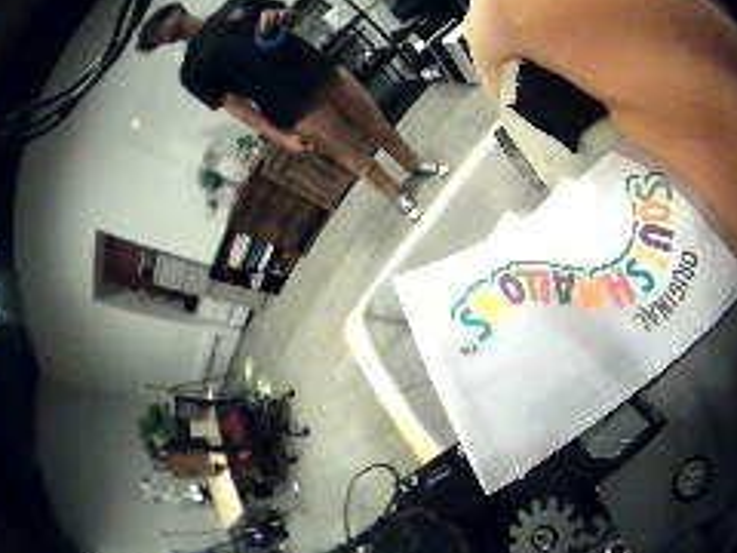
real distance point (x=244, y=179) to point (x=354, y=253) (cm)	123
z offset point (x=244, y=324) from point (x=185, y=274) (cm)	108
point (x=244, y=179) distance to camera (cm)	190
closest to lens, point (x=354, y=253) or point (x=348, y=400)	point (x=348, y=400)
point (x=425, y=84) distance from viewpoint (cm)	189
